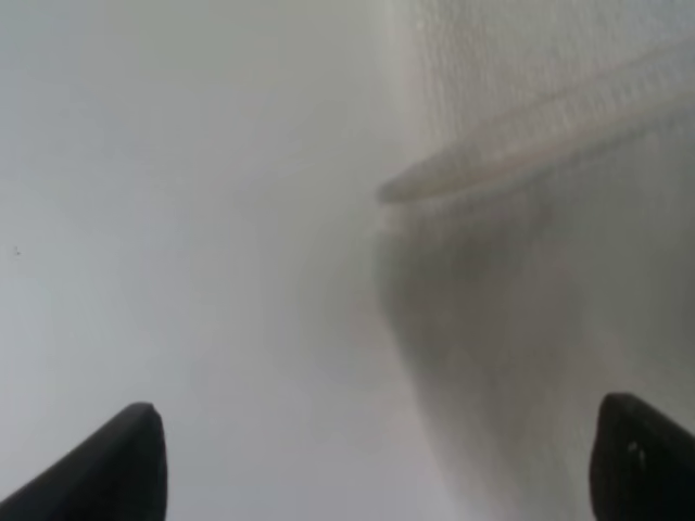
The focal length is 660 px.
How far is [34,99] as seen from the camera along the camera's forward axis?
0.524 ft

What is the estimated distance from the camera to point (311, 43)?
15.7cm

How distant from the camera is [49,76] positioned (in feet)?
0.52

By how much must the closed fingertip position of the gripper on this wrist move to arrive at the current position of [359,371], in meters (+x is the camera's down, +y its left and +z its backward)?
(-0.002, 0.002, -0.046)

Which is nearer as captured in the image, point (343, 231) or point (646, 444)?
point (646, 444)

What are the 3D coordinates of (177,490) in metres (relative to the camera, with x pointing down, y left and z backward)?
(0.060, 0.046, -0.175)

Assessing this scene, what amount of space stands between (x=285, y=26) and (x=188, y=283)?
6.7cm

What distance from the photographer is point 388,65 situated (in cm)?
15.4

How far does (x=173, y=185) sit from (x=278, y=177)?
0.03m

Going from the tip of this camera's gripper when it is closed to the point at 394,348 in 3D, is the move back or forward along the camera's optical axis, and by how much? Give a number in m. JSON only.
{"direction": "forward", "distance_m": 0.043}

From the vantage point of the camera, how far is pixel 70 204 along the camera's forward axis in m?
0.16

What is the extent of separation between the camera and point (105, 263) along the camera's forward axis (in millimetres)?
166

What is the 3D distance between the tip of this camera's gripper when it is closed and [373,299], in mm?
47

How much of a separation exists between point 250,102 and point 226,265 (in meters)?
0.04

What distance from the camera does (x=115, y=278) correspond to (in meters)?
0.17

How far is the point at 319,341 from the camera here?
169mm

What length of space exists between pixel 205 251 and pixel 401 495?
0.269ft

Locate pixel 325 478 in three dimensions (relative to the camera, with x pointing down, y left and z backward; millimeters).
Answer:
(56, 8, -175)

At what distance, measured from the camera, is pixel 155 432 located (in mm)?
117

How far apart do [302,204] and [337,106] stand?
25 millimetres

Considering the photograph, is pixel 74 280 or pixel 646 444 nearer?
pixel 646 444

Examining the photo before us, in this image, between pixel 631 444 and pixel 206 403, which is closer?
pixel 631 444

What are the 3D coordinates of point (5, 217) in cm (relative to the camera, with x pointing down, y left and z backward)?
(-1.2, 8.6, -16.4)

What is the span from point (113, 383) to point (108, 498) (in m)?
0.08

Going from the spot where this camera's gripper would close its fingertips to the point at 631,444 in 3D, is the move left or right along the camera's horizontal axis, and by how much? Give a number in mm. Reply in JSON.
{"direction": "right", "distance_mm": 41}
